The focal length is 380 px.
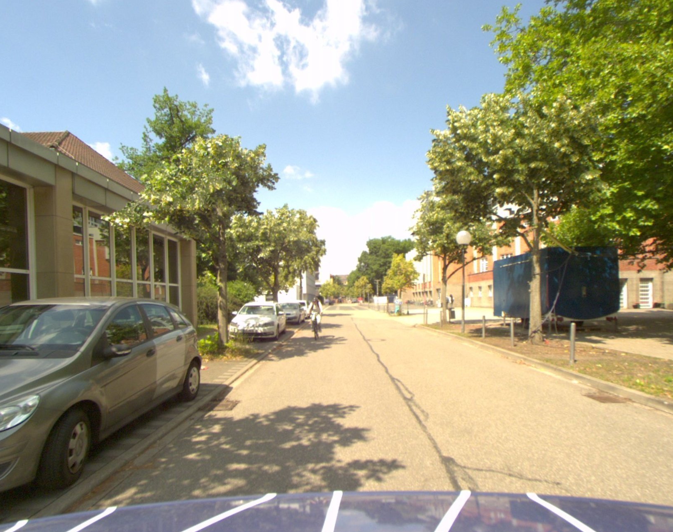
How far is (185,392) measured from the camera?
5.54 metres

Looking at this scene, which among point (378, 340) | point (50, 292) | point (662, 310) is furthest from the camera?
point (662, 310)

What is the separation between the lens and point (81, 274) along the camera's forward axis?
988 cm

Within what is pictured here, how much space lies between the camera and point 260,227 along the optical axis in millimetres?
18395

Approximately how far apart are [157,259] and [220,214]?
29.8 feet

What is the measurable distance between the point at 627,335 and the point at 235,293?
21.8m

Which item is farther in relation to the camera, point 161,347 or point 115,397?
point 161,347

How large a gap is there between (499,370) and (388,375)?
8.44 feet

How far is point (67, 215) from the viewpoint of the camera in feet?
29.0

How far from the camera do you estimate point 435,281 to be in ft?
175

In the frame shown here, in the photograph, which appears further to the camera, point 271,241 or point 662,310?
point 662,310

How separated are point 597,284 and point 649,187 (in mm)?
4520

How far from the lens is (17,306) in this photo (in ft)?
26.8

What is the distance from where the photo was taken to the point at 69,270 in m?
8.74

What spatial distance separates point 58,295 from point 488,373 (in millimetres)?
9534

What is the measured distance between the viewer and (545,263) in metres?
13.2

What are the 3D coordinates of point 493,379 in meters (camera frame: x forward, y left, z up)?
(7.46, -3.19, -2.30)

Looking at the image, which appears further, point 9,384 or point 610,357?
point 610,357

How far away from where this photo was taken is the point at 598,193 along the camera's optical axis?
8.38 metres

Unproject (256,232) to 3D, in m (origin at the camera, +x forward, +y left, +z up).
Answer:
(18.67, 3.90, 1.58)

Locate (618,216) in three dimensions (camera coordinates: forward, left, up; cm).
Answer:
(1004, -741, 126)

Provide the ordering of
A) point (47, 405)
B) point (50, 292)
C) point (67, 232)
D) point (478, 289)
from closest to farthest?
point (47, 405) < point (50, 292) < point (67, 232) < point (478, 289)

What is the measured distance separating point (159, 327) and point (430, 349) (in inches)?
340
